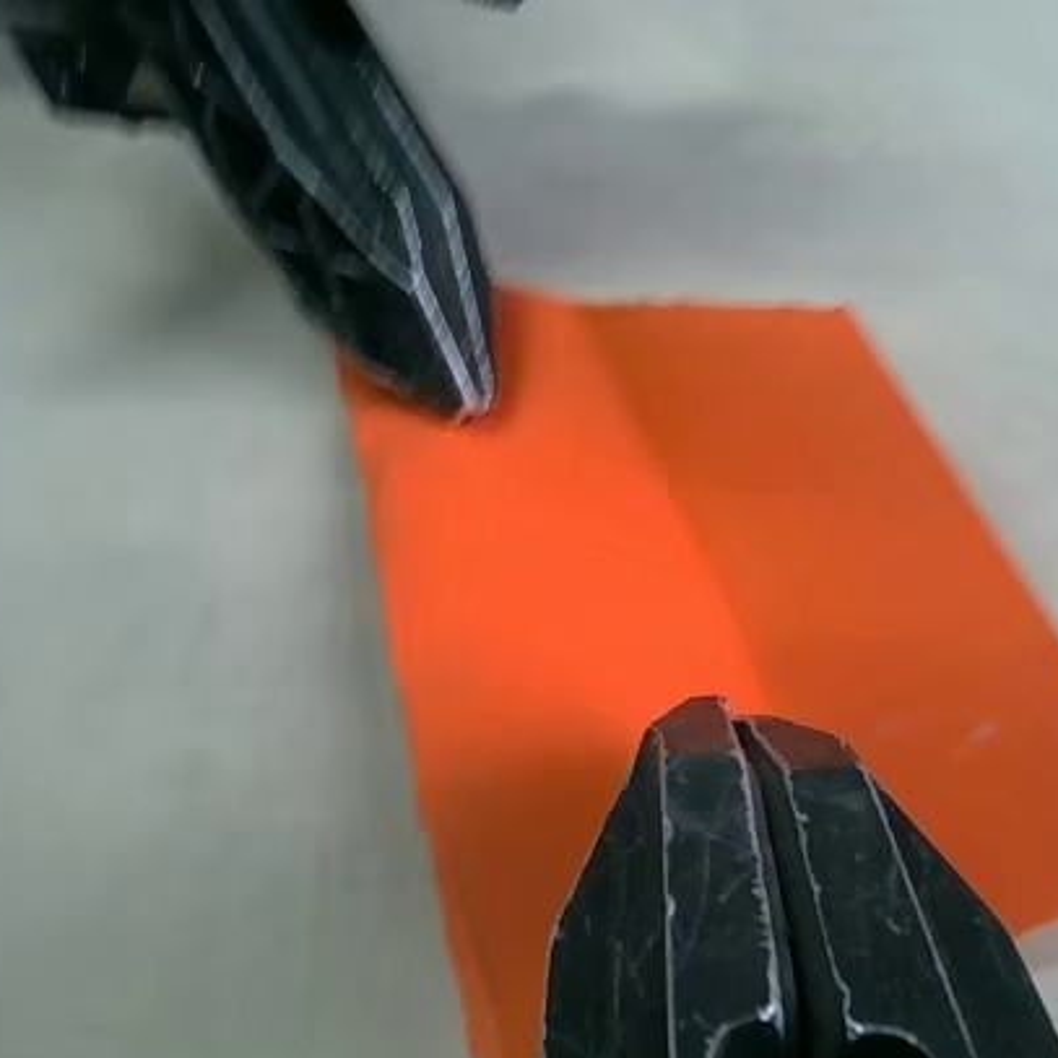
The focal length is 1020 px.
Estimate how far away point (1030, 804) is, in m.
0.112
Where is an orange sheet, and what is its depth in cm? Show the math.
Pixel: (705, 500)
Endpoints: (411, 730), (990, 537)
Apparent size = √((990 − 411)² + (730 − 537)²) = 610 px
True size ≈ 7.8 cm
Depth = focal length × true size / apparent size = 1020 × 7.8 / 610 = 13.0 cm
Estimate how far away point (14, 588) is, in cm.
12.9
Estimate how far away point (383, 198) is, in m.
0.133
